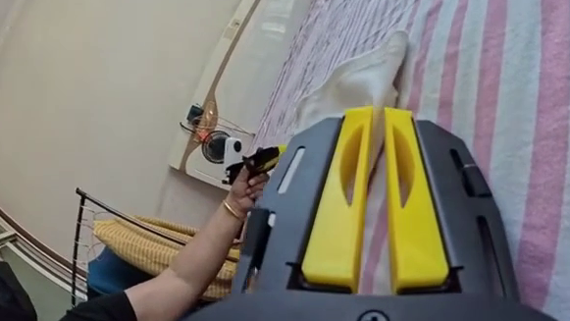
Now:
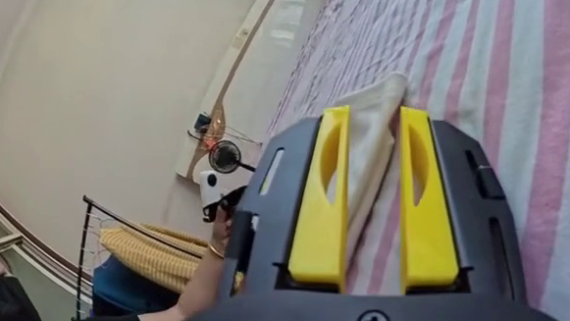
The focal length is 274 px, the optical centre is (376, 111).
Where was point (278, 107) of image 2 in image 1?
[270, 97]
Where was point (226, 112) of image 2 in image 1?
[218, 103]
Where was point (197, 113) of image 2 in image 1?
[189, 105]
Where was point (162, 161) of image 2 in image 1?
[154, 154]
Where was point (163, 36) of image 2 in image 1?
[154, 28]
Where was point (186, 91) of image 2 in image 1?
[178, 84]
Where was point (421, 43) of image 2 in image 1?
[420, 4]
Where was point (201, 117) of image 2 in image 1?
[193, 108]
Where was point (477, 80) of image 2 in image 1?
[478, 20]
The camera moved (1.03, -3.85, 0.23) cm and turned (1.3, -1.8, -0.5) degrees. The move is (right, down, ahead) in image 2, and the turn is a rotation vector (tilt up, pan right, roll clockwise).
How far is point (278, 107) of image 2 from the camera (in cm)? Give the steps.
Match in image 1: (270, 97)
Lens distortion: small
Corrected for the turn = (270, 97) rotated by (-1.3, 1.8, 0.5) degrees = (280, 102)
Disparity in y = 102 − 107 = -5 px, too small to triangulate
Depth by eye ≈ 236.4 cm
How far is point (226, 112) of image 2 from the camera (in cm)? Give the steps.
Match in image 1: (218, 103)
Lens distortion: too large to triangulate
Depth by eye ≈ 219.6 cm
